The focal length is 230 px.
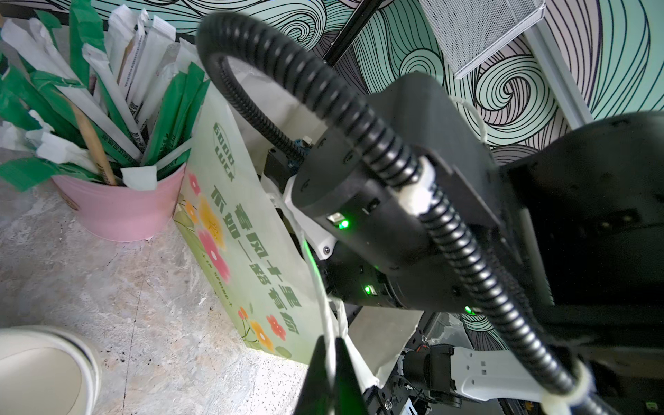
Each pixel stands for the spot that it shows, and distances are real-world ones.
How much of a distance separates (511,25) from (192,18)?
1.954 ft

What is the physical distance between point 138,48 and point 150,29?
0.74 inches

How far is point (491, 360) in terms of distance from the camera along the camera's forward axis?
0.351 m

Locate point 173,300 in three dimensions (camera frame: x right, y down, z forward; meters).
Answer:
(-0.204, 0.108, 0.310)

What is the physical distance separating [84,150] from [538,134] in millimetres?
721

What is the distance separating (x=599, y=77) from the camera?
0.422 metres

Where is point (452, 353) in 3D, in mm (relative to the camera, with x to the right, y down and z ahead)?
(219, 228, 405)

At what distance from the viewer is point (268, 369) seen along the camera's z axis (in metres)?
0.352

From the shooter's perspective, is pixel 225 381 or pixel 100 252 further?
pixel 225 381

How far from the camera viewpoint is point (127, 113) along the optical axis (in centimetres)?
20.2

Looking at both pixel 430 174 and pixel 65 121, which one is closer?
pixel 430 174

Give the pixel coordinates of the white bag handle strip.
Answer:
[325,323]

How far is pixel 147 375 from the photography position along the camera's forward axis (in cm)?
27.3

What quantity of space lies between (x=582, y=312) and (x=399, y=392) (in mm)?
504

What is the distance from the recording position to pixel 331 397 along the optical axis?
6.3cm

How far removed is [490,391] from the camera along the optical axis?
329mm

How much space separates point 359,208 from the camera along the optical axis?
8.5 cm

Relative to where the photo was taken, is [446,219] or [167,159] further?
[167,159]
